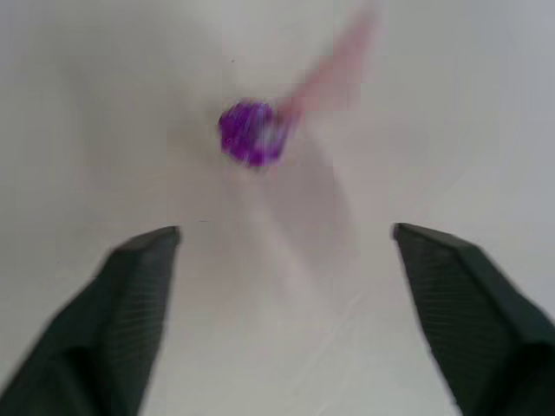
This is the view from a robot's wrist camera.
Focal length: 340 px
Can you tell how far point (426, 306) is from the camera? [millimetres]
about 83 mm

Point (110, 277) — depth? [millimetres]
about 66 mm

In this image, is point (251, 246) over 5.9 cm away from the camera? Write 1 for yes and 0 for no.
1

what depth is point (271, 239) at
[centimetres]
about 13.2 cm

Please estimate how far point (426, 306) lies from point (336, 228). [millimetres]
about 54 mm

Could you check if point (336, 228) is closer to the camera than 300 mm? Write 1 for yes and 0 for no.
1

